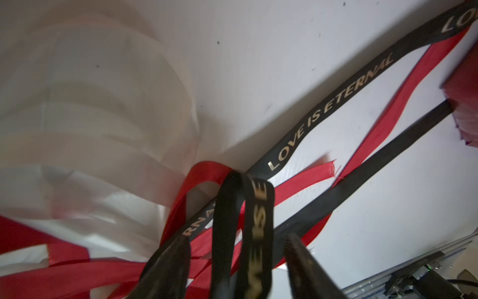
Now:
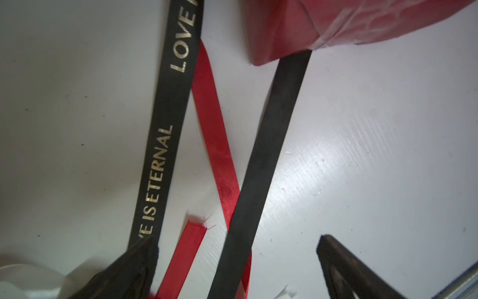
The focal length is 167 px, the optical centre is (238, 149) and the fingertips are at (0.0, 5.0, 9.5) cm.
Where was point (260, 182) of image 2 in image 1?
[371, 168]
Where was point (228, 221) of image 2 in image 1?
[335, 182]
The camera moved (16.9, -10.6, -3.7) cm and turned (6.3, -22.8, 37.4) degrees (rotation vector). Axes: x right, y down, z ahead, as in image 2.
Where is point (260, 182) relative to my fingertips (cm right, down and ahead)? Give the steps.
Same point in image 1: (371, 168)
Lens distortion: small
With the camera's turn undone = (371, 168) rotated by (-6.3, 22.8, -37.4) degrees = (510, 38)
Shift in x = 510 - 260 = 250 px
Pixels from centre = 510 - 238 = 272 px
Depth = (focal length * move right - pixels from centre * move ahead) / shift = (167 * 16.9 - 272 * (-3.7)) / 250 = (2822.3 - (-1006.4)) / 250 = 3828.7 / 250 = 15.3 cm
Right of the camera: about 2.0 cm
Down from the camera: about 2.8 cm
Offset = (right, down, depth) - fingertips = (2.0, 2.8, 15.3) - (0.0, 5.0, 9.5) = (2.0, -2.2, 5.8) cm
Would closing now pinch that exact spot? no
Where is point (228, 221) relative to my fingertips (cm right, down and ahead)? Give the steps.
Same point in image 1: (335, 182)
Lens distortion: small
With the camera's turn undone = (335, 182) rotated by (-6.3, 22.8, -37.4) degrees = (463, 95)
Shift in x = 463 - 228 = 235 px
Pixels from centre = 463 - 238 = 225 px
Depth = (focal length * move right - pixels from centre * move ahead) / shift = (167 * 16.9 - 225 * (-3.7)) / 235 = (2822.3 - (-832.5)) / 235 = 3654.8 / 235 = 15.6 cm
Right of the camera: about -1.0 cm
Down from the camera: about 6.3 cm
Offset = (right, down, depth) - fingertips = (-1.0, 6.3, 15.6) - (0.0, 5.0, 9.5) = (-1.0, 1.3, 6.1) cm
Would closing now pinch that exact spot? no
